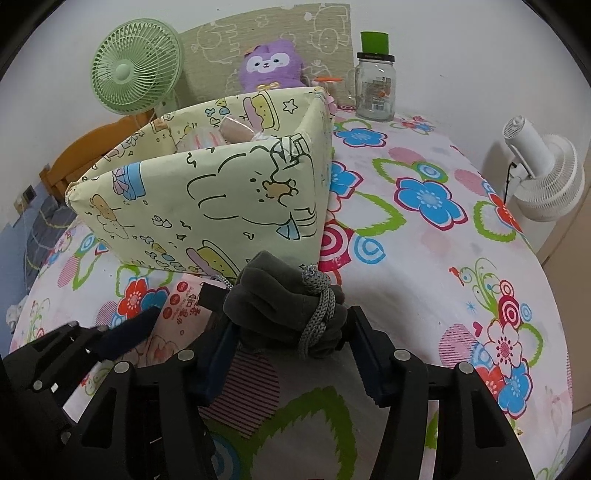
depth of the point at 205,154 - 3 inches
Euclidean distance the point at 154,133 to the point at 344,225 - 9 inches
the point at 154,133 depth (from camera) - 8 inches
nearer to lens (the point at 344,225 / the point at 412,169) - The point at 344,225
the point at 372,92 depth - 13 inches
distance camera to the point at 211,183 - 4 inches
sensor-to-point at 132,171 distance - 4 inches
